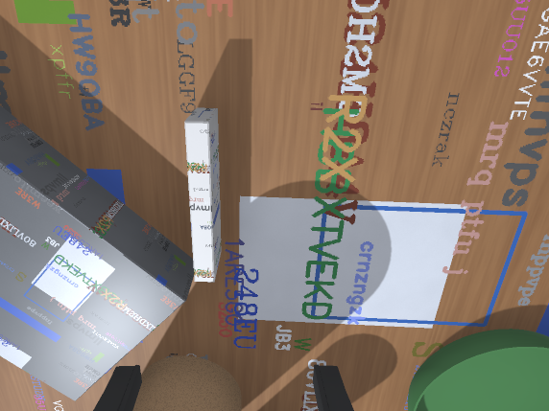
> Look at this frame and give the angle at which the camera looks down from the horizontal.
Roughly 67 deg.
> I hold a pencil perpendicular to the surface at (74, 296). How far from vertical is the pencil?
Roughly 0 deg.
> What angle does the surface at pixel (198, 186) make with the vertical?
Roughly 90 deg.
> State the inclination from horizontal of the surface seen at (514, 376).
Roughly 0 deg.
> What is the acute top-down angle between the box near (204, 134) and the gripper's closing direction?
Roughly 89 deg.
